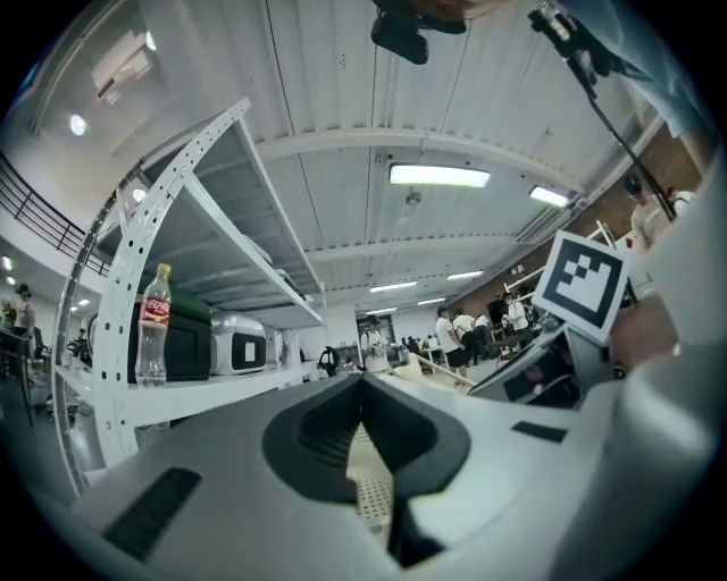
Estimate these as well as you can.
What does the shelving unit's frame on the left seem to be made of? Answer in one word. Metal
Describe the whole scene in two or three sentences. A wide fisheye view shows a large indoor room with a pale ceiling, bright rectangular lights and several people standing in the background. On the left is a light-coloured shelving unit with a few items on it, and on the right is a square black-and-white marker. A dark-edged gripper fills the lower part of the view.
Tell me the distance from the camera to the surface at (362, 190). ~1.93 meters.
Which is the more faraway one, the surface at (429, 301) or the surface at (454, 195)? The surface at (429, 301).
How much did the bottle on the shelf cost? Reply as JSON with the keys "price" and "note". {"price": null, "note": "The photo doesn't show what the bottle cost."}
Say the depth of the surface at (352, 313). ~5.46 meters.
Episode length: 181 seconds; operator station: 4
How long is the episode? The episode is 181 seconds long.
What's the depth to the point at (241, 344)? ~0.58 meters.
